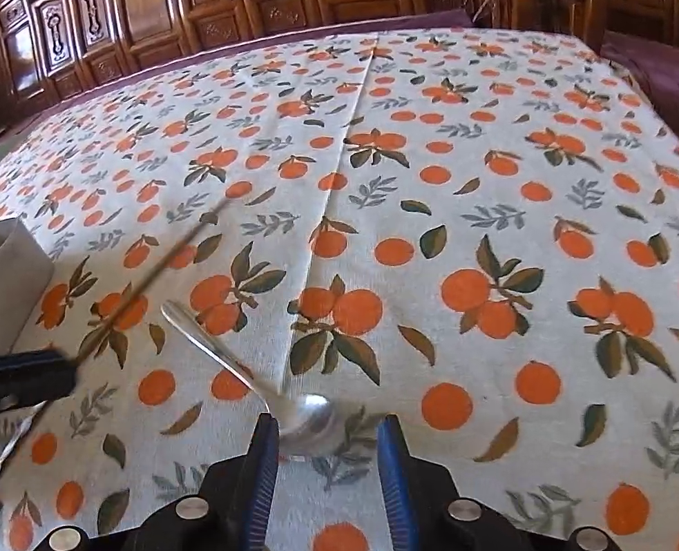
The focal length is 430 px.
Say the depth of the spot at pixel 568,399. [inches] 6.0 in
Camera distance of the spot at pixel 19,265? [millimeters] 247 mm
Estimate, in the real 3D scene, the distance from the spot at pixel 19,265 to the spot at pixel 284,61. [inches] 16.4 in
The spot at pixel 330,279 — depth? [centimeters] 22.1 cm
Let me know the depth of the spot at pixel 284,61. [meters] 0.517 m
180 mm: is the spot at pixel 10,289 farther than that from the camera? Yes
